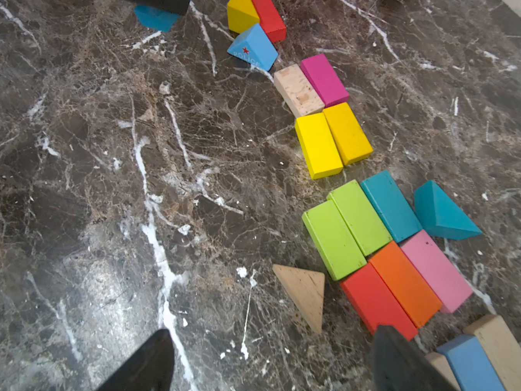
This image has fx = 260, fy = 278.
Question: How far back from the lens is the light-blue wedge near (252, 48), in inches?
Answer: About 11.3in.

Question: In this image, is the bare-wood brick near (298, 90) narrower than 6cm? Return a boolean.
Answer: True

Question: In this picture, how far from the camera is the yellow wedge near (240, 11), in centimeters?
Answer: About 29.0cm.

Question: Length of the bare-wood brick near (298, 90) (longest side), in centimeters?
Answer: About 5.9cm.

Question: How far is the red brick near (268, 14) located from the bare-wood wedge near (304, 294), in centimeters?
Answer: About 29.3cm.

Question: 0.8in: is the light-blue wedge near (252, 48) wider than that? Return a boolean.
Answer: True

